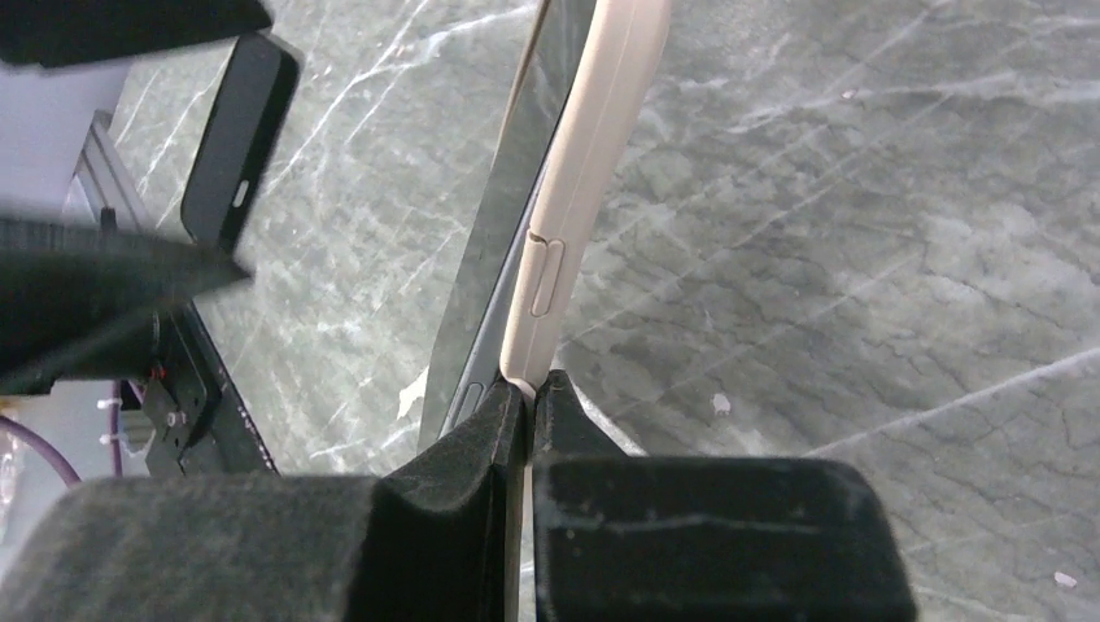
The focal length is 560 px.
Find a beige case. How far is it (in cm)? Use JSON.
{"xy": [628, 33], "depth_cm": 8.7}
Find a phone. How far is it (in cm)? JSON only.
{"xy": [257, 87], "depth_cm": 37.0}
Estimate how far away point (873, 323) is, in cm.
17.1
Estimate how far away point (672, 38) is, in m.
0.217
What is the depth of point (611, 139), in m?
0.096
